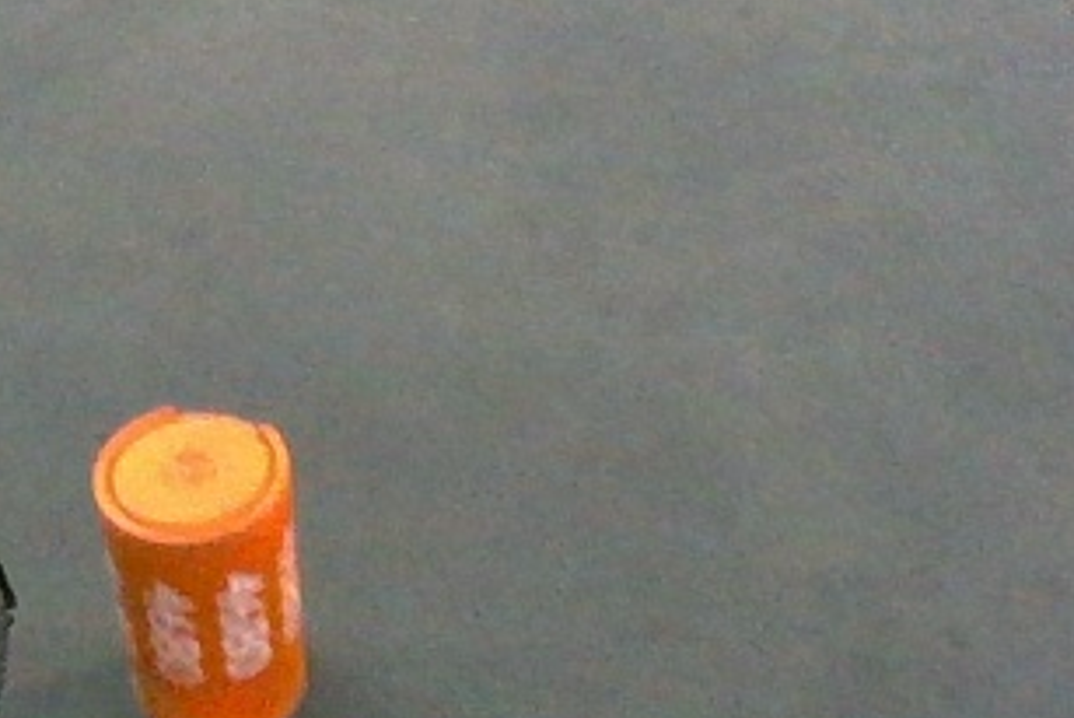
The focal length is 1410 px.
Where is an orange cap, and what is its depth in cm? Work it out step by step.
Location: (201, 576)
Opposite edges: (116, 586), (298, 574)
Size in the image = √((298 - 116)² + (586 - 574)²) = 182 px
Real size ≈ 4.4 cm
Depth = focal length × real size / size in the image = 1410 × 4.4 / 182 = 34.1 cm
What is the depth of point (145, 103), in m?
0.665
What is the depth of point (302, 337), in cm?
51.0
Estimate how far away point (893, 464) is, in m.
0.456
